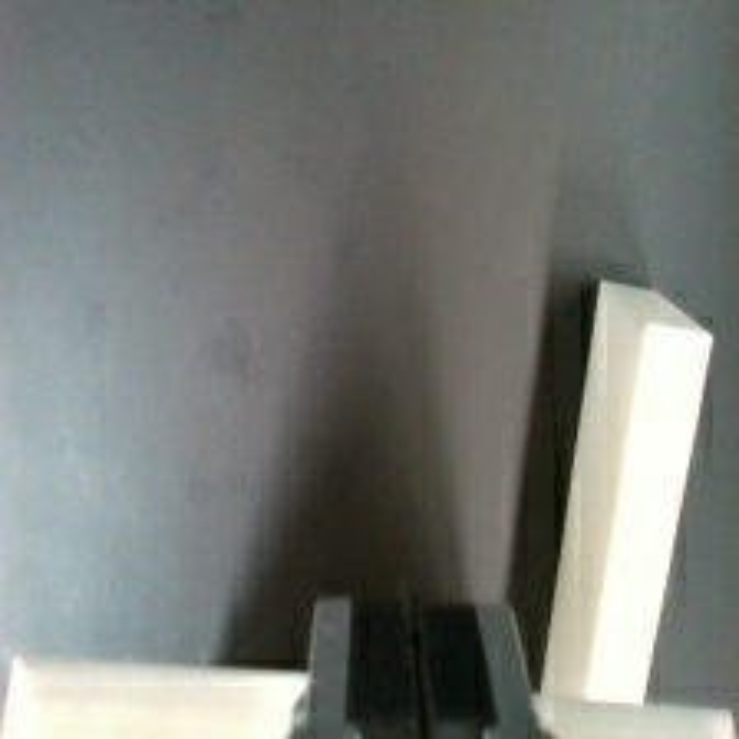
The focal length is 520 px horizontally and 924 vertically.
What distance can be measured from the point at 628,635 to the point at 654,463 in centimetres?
3.5

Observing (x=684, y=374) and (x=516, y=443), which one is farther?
(x=516, y=443)

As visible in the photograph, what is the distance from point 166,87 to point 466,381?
0.111 meters

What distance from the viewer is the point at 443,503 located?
0.191 metres

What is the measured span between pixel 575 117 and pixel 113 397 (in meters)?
0.161

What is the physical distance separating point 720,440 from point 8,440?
9.94 inches

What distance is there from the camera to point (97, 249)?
0.168m

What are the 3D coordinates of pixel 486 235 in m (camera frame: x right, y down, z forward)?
(0.037, -0.024, 0.174)

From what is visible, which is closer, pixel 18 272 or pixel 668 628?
pixel 18 272

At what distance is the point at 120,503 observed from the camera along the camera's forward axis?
18.3 cm

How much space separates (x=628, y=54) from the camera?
16.6cm

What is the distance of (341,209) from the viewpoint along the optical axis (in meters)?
0.170

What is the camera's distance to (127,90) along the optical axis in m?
0.160

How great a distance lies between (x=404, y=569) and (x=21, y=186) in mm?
146

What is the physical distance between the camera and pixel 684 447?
6.28 inches

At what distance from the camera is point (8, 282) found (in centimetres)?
16.8

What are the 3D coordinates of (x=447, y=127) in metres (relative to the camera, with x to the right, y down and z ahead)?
(0.023, -0.043, 0.167)

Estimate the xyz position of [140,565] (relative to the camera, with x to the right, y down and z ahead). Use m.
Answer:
(-0.084, 0.041, 0.188)

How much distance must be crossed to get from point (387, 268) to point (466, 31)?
0.159 feet

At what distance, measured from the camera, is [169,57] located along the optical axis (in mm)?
159

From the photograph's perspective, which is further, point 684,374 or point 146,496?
point 146,496
